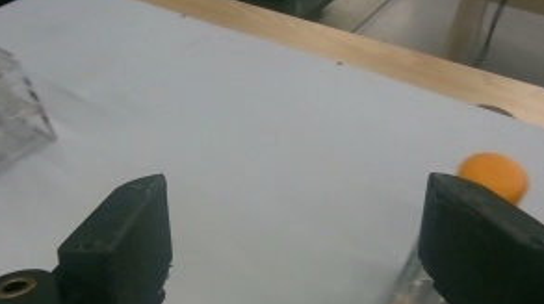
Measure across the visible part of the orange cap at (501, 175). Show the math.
Physical span ~ 1.8 cm
Opposite edges: (467, 158), (527, 188)
Apparent span = sqrt((527 - 467)**2 + (188 - 158)**2) = 67 px
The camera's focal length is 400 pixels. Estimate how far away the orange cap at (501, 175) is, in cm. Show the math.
Depth = focal length * physical span / apparent span = 400 * 1.8 / 67 = 10.7 cm
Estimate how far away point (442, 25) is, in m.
1.889
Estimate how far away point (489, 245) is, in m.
0.080
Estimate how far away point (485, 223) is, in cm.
8.0
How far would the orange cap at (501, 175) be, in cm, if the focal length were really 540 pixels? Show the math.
Depth = focal length * physical span / apparent span = 540 * 1.8 / 67 = 14.5 cm
